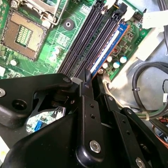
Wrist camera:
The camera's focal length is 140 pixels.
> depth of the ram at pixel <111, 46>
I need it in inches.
about 5.2 in
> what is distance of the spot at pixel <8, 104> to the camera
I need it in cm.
about 6.5 cm
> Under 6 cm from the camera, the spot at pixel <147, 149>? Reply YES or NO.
NO
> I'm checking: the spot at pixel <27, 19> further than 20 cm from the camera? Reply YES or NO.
NO
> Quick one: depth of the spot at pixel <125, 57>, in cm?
about 15.9 cm
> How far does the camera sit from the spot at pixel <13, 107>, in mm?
about 65 mm
